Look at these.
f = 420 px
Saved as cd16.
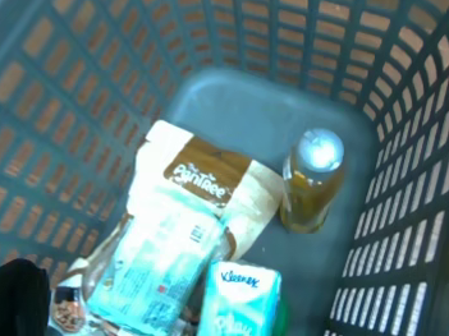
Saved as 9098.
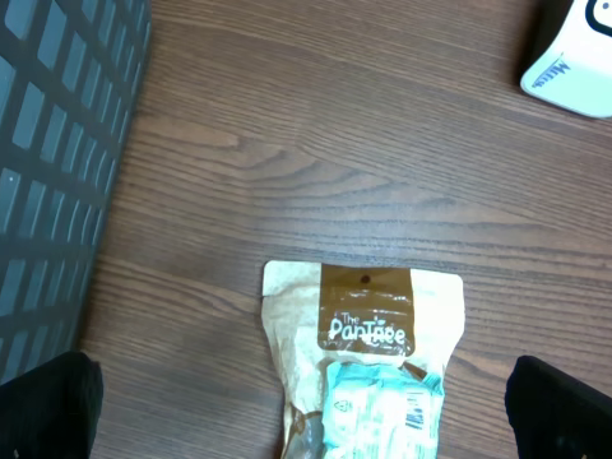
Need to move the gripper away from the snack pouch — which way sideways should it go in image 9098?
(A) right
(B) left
(B)
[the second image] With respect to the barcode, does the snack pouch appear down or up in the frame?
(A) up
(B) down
(A)
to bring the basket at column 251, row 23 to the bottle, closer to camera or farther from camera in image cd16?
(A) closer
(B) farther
(A)
